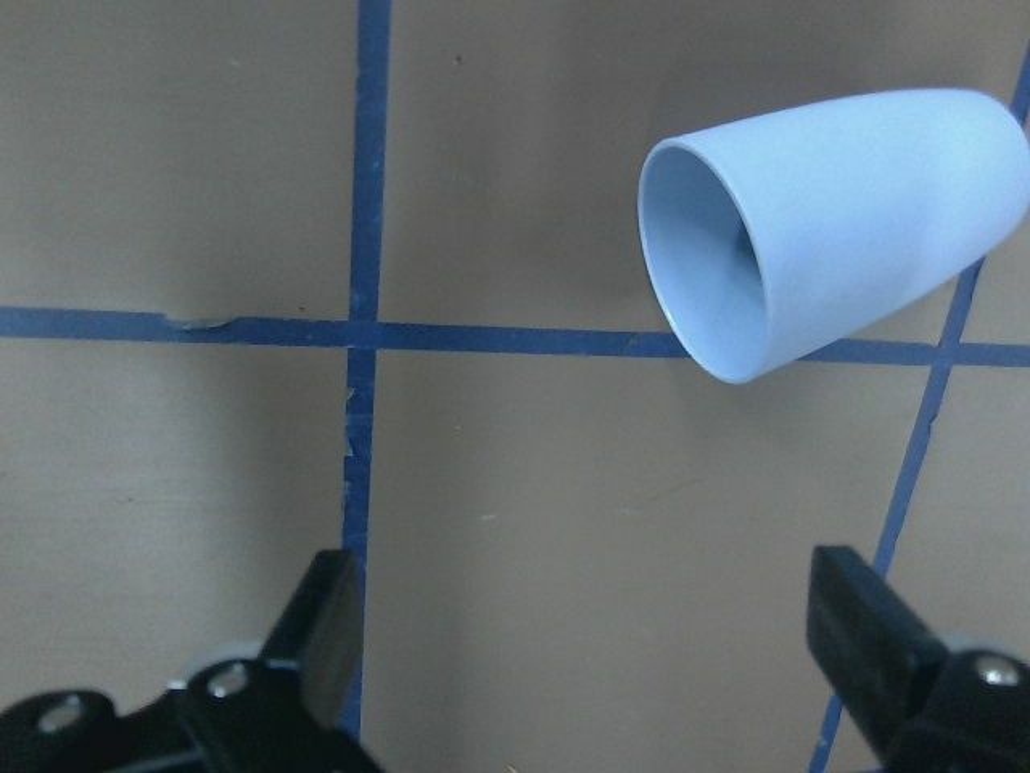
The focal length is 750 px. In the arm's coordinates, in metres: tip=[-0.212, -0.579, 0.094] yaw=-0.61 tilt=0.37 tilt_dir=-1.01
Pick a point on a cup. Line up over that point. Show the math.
Cup: at (795, 224)
Spot straight below the gripper: (458, 394)
Offset right in the image ≈ 0.084 m
Offset up in the image ≈ 0.060 m
Image right, in the arm's axes = (cos(yaw), sin(yaw)) = (cos(-0.61), sin(-0.61)) = (0.820, -0.573)
Image up, in the arm's axes = (-sin(yaw), cos(yaw)) = (0.573, 0.820)
Move = offset right × image right + offset up × image up = 0.084 × (0.820, -0.573) + 0.060 × (0.573, 0.820) = (0.103, 0.001) m
Target = tip + move = (-0.212, -0.579) + (0.103, 0.001) = (-0.109, -0.578) m
Length of the move = √(0.103² + 0.001²) = 0.103 m
Lined up before moving (within 0.02 m)? 0.103 ≥ 0.02, so no
